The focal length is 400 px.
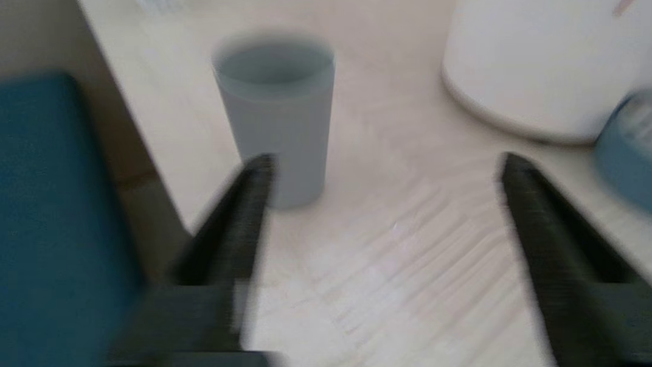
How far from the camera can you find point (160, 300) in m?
0.083

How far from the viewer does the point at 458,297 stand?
0.859 ft

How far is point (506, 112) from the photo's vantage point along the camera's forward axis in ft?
1.229

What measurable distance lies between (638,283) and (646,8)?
29.2cm

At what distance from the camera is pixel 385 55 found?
49.8 cm

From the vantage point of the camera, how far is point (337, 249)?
29.1 cm

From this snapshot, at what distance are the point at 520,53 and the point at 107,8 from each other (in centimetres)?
58.4

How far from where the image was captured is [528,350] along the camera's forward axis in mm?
236

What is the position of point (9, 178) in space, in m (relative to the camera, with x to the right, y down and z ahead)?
(-0.591, -0.009, 0.772)

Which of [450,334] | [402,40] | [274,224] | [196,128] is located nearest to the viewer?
[450,334]

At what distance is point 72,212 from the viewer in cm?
70.4

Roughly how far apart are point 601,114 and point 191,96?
40.0 cm

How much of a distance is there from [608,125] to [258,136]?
30.5cm

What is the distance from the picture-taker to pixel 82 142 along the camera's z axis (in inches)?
33.26

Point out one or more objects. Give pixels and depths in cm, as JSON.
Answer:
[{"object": "cup", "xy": [275, 117], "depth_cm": 25.1}]

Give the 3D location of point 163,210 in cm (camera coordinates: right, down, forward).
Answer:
(-49.2, 8.3, 123.3)

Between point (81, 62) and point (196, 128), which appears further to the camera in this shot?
point (81, 62)

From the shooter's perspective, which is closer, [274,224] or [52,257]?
[274,224]
